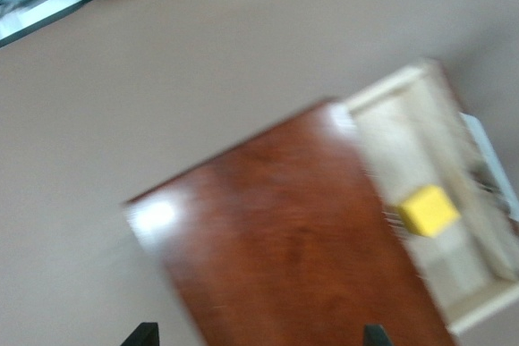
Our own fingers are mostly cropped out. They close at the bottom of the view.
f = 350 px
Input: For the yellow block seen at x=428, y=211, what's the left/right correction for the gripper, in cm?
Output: right by 19.7cm
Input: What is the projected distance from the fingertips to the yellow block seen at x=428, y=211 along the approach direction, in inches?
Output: 11.2in
